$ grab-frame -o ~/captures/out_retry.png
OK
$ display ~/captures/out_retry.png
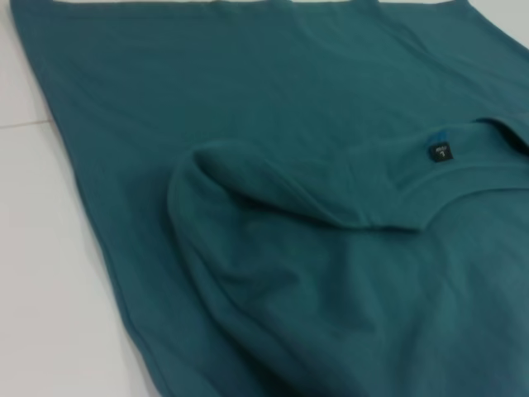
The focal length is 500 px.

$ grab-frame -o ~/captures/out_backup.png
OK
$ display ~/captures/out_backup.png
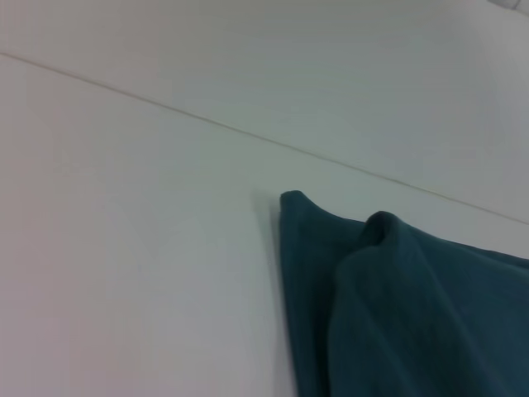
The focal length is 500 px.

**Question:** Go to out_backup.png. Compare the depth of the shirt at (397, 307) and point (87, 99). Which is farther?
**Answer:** point (87, 99)

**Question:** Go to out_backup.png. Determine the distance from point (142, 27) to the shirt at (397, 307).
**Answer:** approx. 26 cm

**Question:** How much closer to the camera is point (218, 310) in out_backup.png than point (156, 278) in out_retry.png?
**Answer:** 8 cm

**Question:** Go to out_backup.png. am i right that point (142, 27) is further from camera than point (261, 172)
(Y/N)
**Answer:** Y

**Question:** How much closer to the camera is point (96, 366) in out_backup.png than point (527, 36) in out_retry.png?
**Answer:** 50 cm

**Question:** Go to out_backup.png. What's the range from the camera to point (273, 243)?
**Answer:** approx. 27 cm

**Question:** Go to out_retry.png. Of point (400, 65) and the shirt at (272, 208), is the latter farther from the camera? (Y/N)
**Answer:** N

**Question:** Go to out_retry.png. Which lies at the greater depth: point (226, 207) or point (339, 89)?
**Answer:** point (339, 89)

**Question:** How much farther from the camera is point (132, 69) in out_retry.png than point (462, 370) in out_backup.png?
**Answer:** 19 cm

